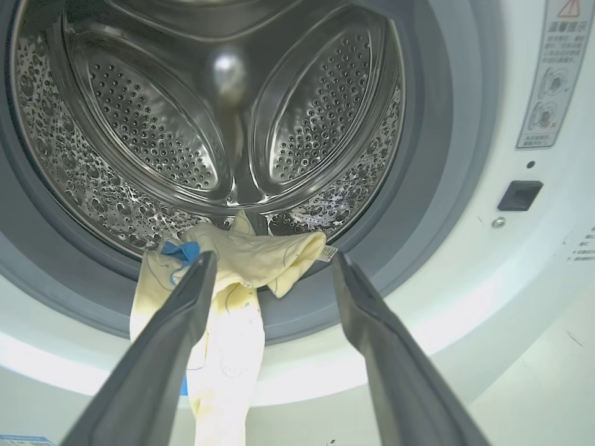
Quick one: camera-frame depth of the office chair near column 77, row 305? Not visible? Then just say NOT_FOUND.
NOT_FOUND
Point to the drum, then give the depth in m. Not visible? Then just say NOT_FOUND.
column 224, row 124, 0.513 metres
